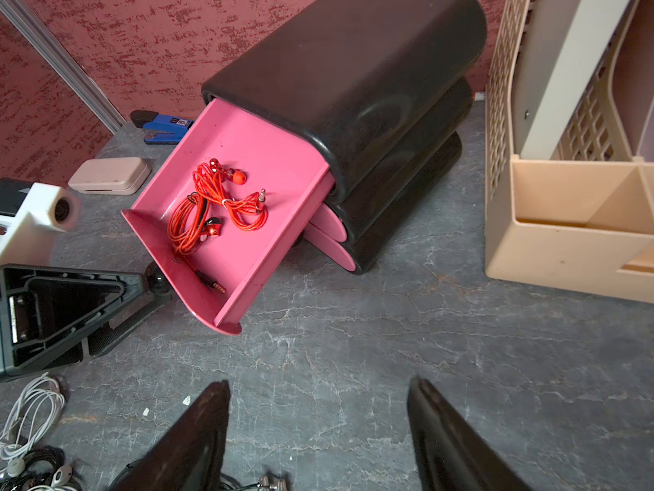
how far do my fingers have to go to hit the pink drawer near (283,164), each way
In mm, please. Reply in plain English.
Shift 31 mm left, 34 mm up and 189 mm forward.
